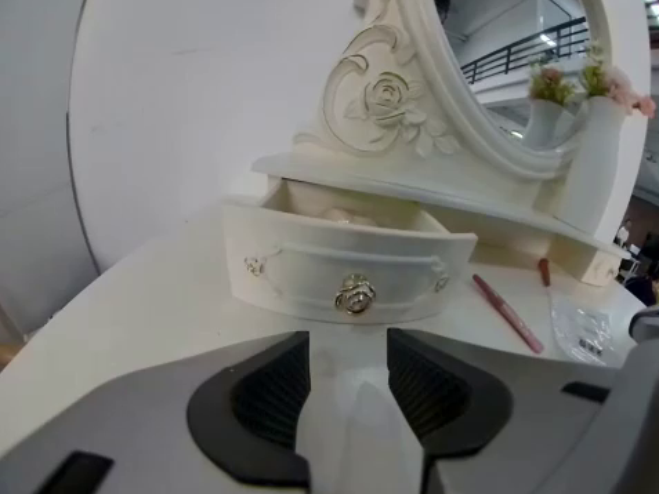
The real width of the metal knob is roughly 0.9 inches.
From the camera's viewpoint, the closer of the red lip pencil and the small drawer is the small drawer.
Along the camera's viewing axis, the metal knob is 5.0 inches out.
